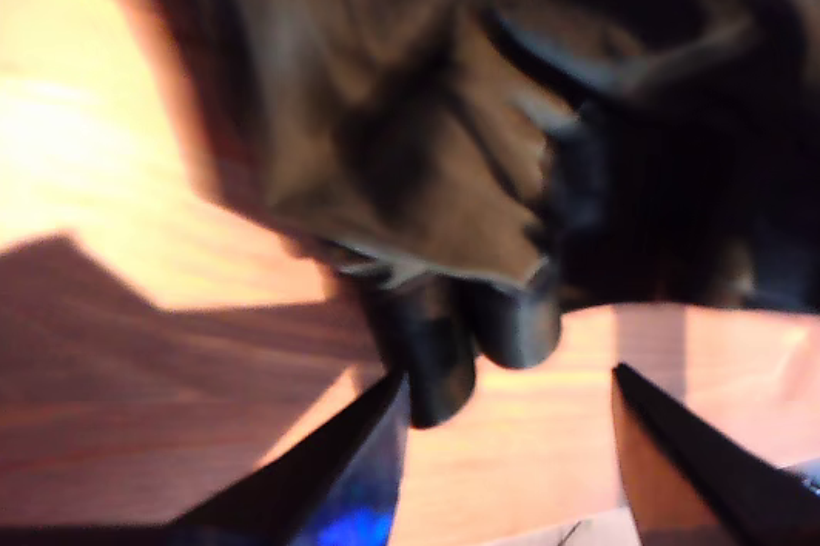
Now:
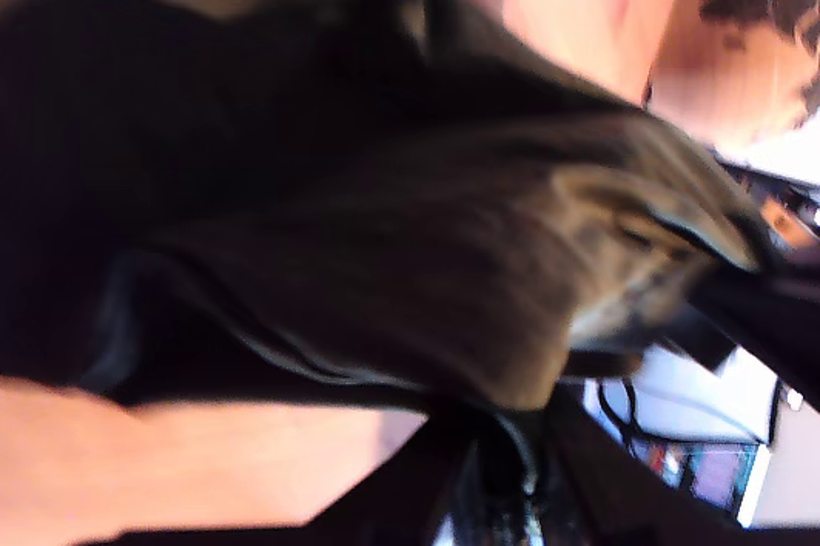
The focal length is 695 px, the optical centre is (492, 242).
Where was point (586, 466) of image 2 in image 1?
on the gripper
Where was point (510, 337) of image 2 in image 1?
moved
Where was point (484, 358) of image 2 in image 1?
moved
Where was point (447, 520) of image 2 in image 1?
on the gripper
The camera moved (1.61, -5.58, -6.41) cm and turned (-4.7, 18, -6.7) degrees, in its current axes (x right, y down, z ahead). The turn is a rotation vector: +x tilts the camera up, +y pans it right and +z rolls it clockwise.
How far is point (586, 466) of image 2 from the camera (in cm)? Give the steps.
In image 1: it moves with the camera, so can't triangulate
Depth by eye ≈ 9.2 cm
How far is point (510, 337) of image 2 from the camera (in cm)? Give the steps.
In image 1: it moved, so can't triangulate
Depth by eye ≈ 11.7 cm
